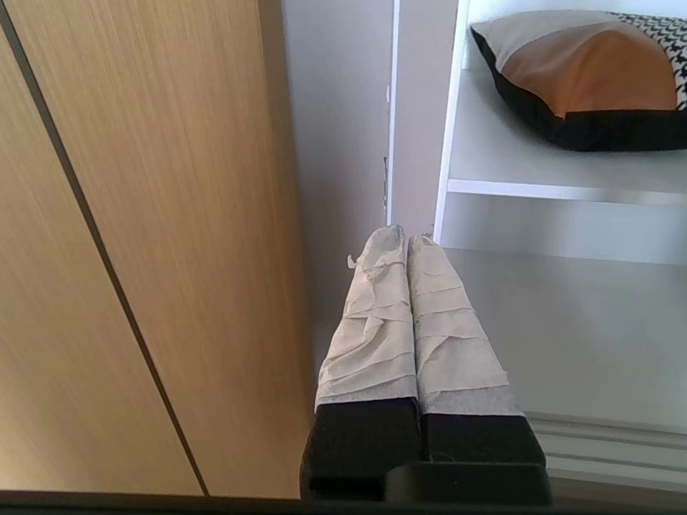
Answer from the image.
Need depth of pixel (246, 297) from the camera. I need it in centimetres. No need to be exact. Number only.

36

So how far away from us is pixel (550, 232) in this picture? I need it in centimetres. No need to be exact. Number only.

116

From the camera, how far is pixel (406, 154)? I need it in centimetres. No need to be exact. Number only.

45

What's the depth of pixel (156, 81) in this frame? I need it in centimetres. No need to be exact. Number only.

29

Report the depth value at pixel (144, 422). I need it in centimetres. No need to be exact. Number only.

50

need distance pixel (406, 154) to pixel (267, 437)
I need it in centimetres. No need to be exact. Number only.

33

